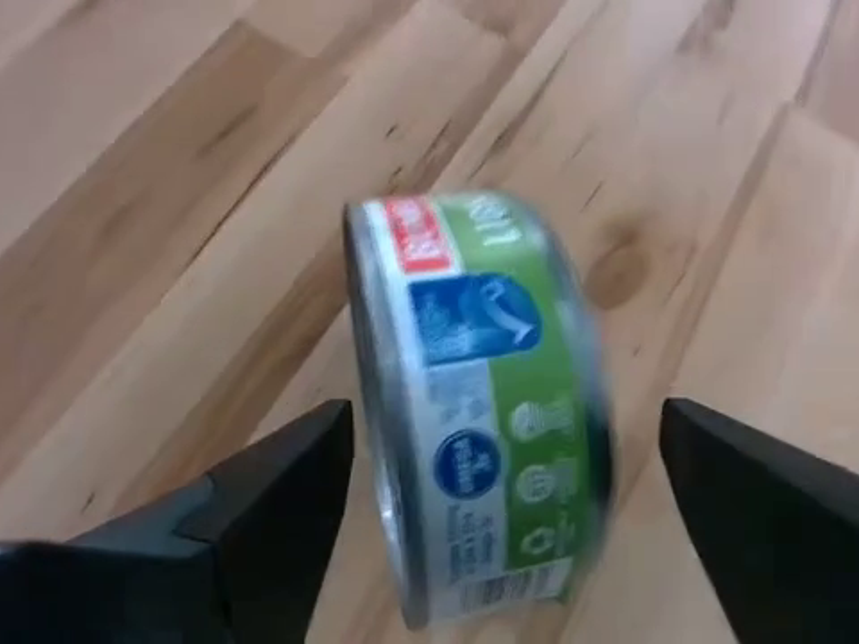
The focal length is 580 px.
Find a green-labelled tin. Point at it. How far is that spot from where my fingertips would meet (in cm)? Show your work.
Where the fingertips would meet: at (515, 429), depth ≈ 11.0 cm
Green-labelled tin: at (476, 338), depth ≈ 8.5 cm
Ahead = object depth - fingertip depth = 8.5 - 11.0 = -2.5 cm
Right of the fingertips ≈ -0.8 cm
Down from the fingertips ≈ -1.7 cm
Distance = √(ahead² + right² + down²) = √((-2.5)² + (-0.8)² + (-1.7)²) = 3.1 cm
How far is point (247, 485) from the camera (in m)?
0.070
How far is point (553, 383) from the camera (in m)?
0.086
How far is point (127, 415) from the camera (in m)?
0.153
